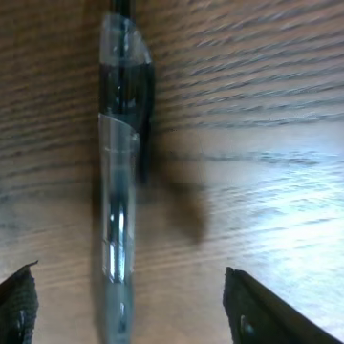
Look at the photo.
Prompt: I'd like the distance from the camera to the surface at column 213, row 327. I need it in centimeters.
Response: I'd estimate 13.1 cm.

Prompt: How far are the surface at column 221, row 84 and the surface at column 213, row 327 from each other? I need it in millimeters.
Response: About 98 mm, straight-line.

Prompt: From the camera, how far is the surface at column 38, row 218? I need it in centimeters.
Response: Around 10.4 cm.

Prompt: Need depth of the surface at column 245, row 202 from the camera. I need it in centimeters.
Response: 10.7 cm, roughly.

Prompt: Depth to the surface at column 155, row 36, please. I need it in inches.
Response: I'd estimate 3.3 in.

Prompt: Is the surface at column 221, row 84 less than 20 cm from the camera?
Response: yes

